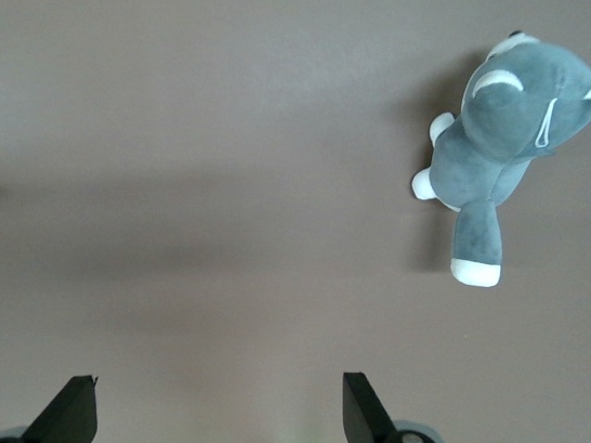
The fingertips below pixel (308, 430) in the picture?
no
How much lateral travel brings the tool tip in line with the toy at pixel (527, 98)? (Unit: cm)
right by 27
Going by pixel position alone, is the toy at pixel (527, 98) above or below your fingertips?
above
